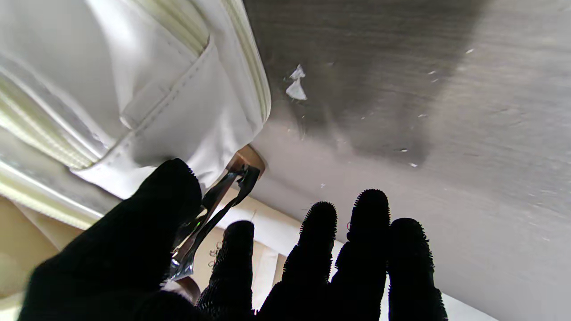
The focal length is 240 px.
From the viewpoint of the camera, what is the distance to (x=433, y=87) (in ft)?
0.270

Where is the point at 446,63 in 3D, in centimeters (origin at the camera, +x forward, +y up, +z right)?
(7.3, 3.2, 5.1)

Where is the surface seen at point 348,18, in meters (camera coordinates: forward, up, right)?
(0.078, 0.048, 0.022)

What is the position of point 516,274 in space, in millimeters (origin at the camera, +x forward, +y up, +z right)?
(173, -75, 172)

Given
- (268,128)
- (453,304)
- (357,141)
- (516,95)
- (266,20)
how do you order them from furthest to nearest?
(453,304) > (268,128) > (357,141) > (266,20) > (516,95)

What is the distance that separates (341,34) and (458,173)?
0.277 ft

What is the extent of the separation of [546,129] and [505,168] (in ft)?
0.086

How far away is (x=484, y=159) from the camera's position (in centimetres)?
9.8

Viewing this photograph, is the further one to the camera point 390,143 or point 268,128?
point 268,128

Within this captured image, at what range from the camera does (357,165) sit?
16.0 cm

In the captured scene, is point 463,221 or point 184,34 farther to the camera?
point 463,221

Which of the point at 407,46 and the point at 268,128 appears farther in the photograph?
the point at 268,128

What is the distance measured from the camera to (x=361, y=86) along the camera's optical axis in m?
0.099

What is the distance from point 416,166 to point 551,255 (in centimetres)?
9.2

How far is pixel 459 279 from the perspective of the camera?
257mm

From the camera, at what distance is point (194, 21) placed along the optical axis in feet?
0.272

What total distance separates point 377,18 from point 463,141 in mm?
60

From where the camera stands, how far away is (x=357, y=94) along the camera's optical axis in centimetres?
10.4

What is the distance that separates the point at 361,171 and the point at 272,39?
0.101 meters

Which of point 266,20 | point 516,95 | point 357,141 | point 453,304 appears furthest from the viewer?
point 453,304

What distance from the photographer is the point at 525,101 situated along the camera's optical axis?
70mm

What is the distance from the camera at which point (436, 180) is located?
0.128 metres

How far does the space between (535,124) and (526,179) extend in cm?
3.2
